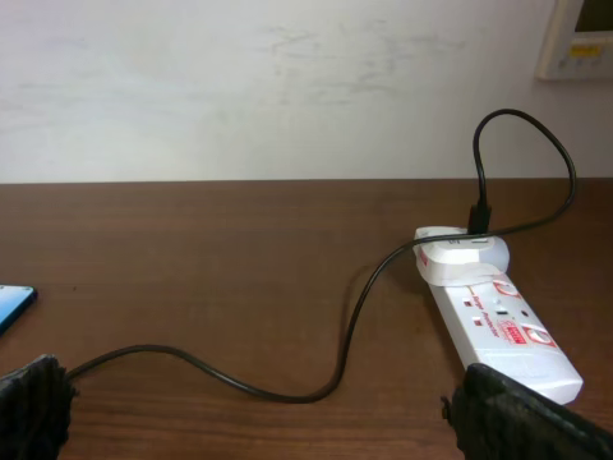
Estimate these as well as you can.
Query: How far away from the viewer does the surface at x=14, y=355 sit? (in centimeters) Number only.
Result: 31.0
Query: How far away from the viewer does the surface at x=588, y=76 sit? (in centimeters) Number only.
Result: 58.1
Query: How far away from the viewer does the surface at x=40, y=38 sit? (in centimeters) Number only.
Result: 51.3
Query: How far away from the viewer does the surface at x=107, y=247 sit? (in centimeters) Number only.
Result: 45.4
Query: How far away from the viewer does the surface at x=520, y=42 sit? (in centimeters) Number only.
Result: 56.0
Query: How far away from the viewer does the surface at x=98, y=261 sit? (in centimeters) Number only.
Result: 42.8
